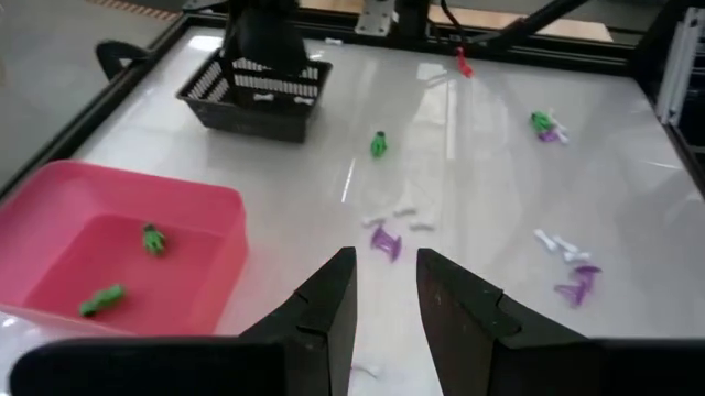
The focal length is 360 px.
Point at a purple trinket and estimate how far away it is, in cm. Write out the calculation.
Position in the image: (386, 241)
Endpoints: (373, 234), (400, 251)
Size in the image = √((400 - 373)² + (251 - 234)²) = 32 px
Physical size ≈ 3.1 cm
Distance = focal length · physical size / size in the image = 360 · 3.1 / 32 = 34.9 cm
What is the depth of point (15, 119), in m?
1.683
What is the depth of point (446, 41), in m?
0.558
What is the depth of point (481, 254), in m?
0.344
